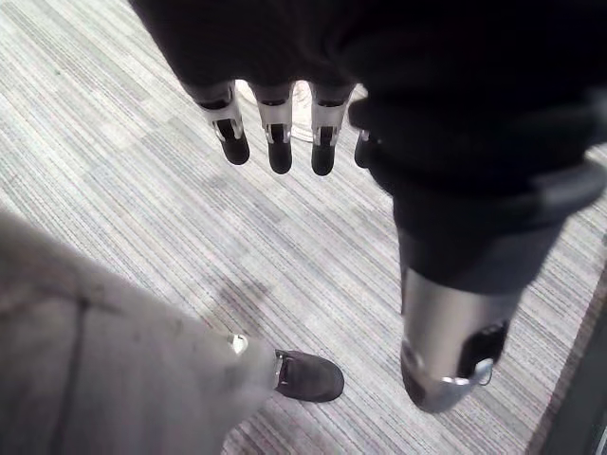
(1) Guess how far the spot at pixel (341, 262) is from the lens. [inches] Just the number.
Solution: 22
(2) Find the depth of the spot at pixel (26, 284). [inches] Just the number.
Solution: 5
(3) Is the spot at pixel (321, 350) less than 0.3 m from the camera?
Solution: no
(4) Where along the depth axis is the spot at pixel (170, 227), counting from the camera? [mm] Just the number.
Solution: 546
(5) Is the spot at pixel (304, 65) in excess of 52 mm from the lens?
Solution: yes
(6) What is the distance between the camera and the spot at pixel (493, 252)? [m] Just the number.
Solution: 0.07
